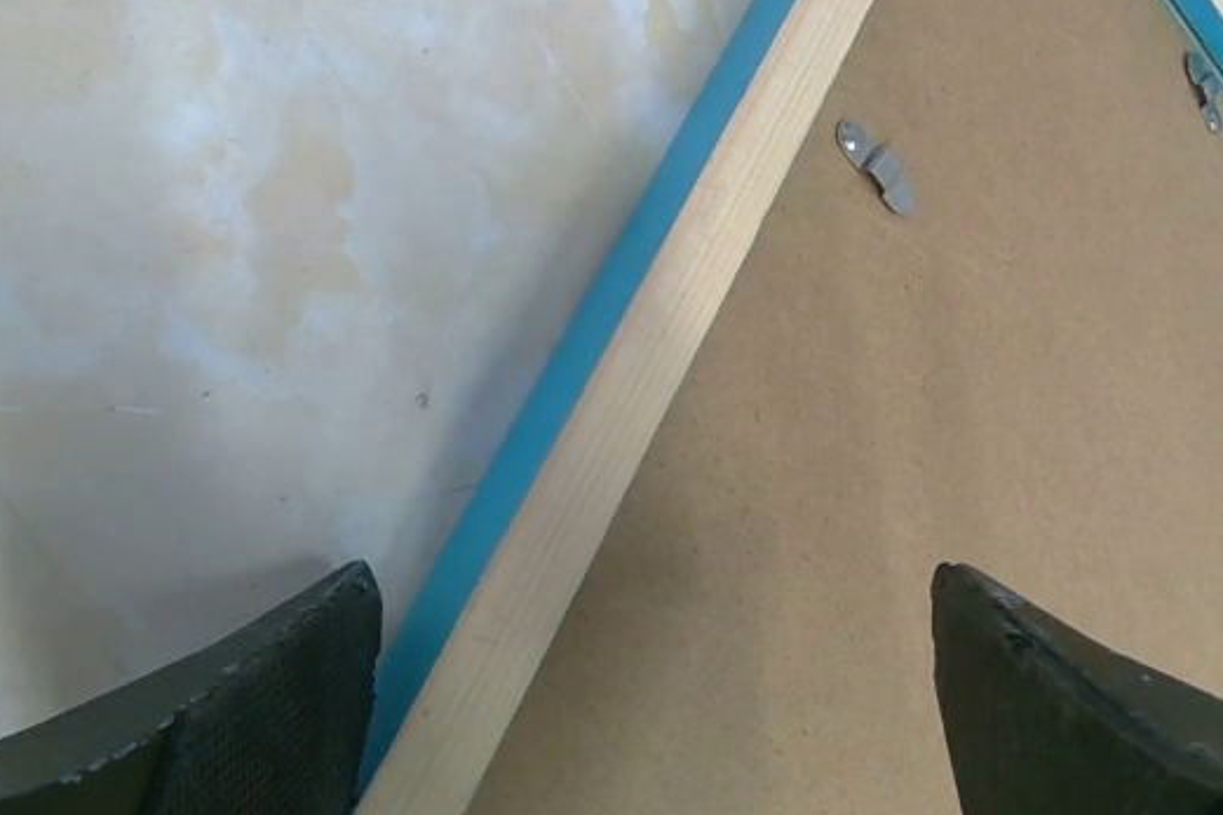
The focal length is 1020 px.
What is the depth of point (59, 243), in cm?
13.5
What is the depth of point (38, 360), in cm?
13.3
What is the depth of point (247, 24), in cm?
15.0
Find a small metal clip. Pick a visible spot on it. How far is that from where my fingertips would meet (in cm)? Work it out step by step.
Where the fingertips would meet: at (657, 592), depth ≈ 14.9 cm
Small metal clip: at (872, 156), depth ≈ 21.2 cm
Forward = object depth - fingertip depth = 21.2 - 14.9 = 6.3 cm
Right of the fingertips ≈ 4.5 cm
Down from the fingertips ≈ -8.3 cm
Total distance = √(forward² + right² + down²) = √(6.3² + 4.5² + (-8.3)²) = 11.4 cm
